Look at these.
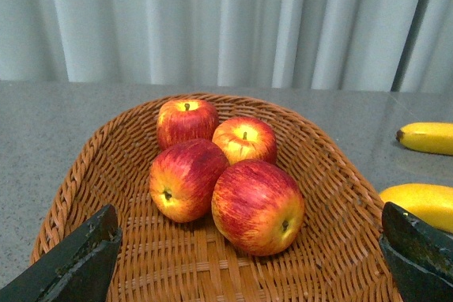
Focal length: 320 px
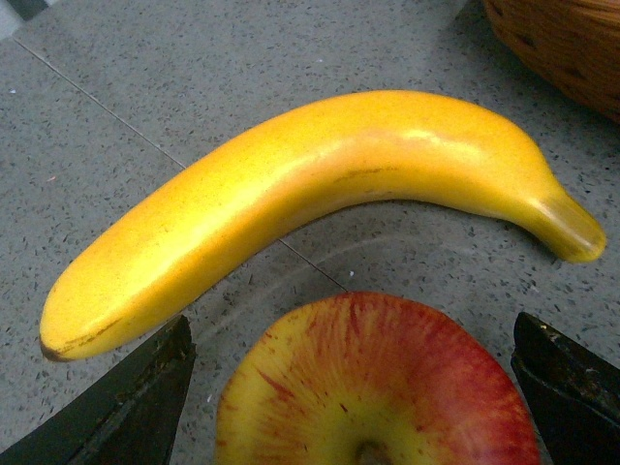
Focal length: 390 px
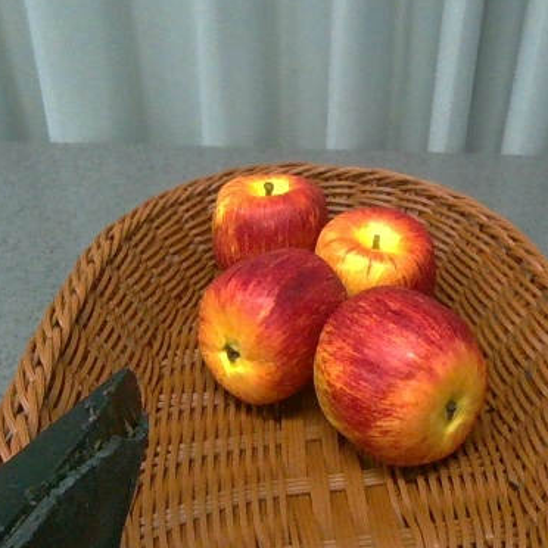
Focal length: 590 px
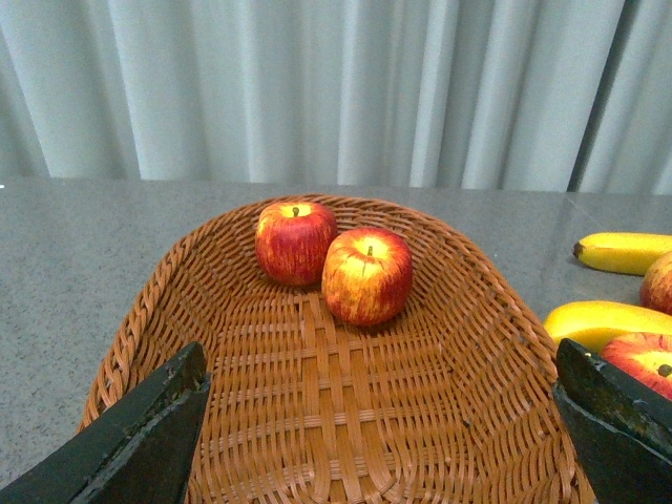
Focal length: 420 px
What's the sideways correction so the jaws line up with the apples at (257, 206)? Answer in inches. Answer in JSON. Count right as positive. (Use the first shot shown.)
{"right_in": 0.8}
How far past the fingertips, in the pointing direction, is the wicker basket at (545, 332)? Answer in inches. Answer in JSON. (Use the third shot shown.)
{"estimate_in": 5.5}
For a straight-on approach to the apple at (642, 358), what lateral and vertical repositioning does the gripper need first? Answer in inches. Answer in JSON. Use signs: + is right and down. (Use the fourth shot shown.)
{"right_in": 7.2, "down_in": 4.5}
